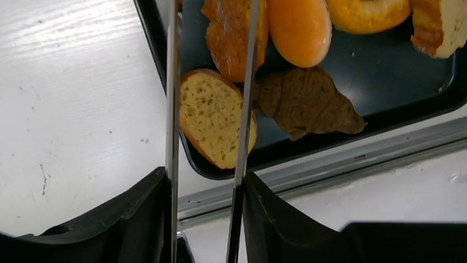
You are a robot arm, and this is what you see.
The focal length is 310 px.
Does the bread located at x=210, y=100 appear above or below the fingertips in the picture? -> above
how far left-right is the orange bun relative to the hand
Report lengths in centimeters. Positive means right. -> 7.7
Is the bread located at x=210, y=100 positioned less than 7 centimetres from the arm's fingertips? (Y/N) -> N
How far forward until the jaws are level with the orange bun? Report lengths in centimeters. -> 17.4
